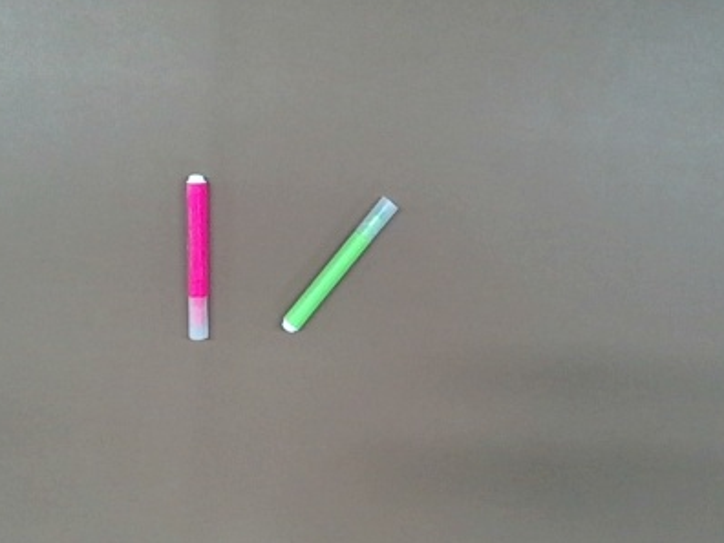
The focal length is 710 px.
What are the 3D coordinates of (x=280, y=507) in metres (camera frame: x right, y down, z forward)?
(-0.072, 0.209, 0.608)

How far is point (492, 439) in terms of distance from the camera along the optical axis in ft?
2.014

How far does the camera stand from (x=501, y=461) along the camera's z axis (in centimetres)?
61.8

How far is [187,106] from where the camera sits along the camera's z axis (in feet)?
1.821

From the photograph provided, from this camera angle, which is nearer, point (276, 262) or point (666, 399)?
point (276, 262)

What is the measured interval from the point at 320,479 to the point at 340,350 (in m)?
0.119

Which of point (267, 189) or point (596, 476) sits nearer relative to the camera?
point (267, 189)

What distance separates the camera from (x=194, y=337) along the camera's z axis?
0.573 metres

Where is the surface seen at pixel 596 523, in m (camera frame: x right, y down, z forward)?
(0.207, 0.224, 0.633)

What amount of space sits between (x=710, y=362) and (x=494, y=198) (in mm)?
231

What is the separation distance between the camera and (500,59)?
1.873 ft

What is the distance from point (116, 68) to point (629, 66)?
1.297ft

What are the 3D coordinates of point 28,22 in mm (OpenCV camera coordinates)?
(-258, -193, 536)

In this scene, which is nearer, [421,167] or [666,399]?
[421,167]

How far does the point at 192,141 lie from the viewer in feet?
1.834

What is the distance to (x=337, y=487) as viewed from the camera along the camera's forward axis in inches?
24.02

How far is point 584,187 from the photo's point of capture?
1.935ft

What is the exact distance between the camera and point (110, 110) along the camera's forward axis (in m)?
0.550

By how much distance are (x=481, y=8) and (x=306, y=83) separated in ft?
0.468

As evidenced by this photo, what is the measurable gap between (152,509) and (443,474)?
0.851ft

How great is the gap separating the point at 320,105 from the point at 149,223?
166 millimetres
